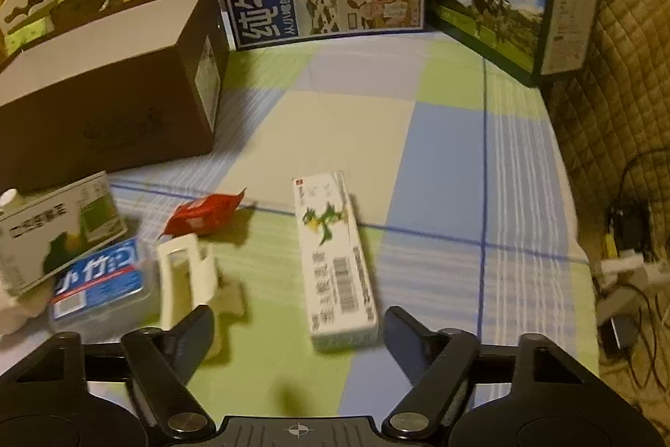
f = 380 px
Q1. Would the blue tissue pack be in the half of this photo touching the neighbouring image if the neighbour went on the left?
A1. Yes

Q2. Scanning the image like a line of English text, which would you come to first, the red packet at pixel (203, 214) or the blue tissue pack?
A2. The blue tissue pack

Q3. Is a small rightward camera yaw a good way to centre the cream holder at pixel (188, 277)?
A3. No

